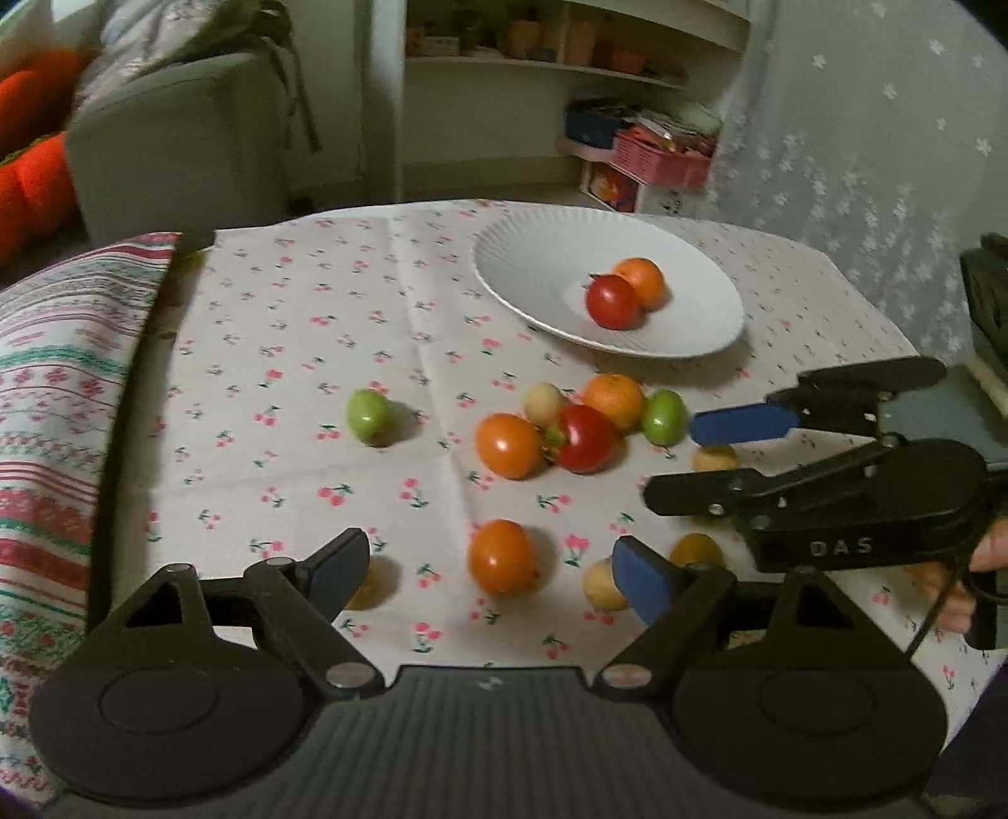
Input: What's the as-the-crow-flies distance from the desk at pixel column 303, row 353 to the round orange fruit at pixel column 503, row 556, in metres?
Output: It's about 0.202 m.
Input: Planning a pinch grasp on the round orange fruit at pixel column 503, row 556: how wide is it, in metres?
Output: Somewhere near 0.029 m.
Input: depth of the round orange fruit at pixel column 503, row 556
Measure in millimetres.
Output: 195 mm, roughly.
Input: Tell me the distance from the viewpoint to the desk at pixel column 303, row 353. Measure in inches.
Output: I'd estimate 11.9 in.
